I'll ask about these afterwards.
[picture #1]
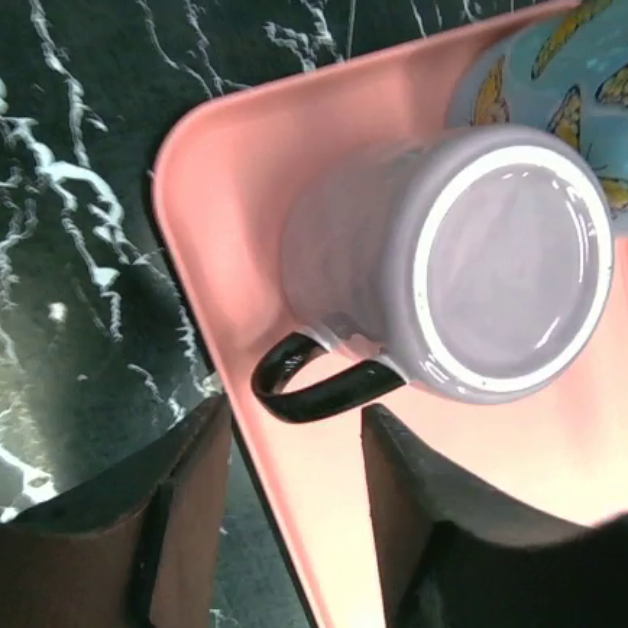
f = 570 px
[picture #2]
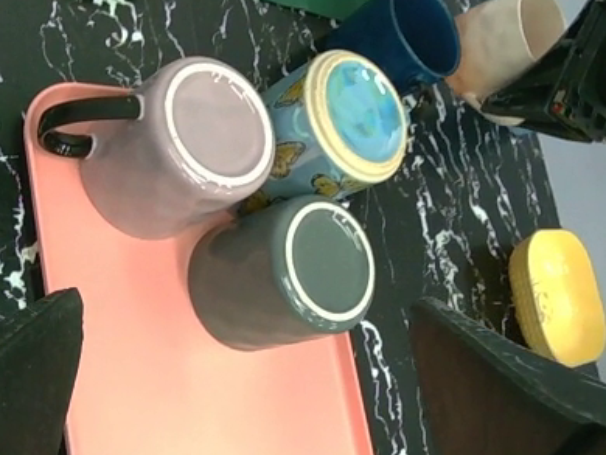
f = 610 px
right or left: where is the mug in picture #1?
Right
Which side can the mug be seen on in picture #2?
Left
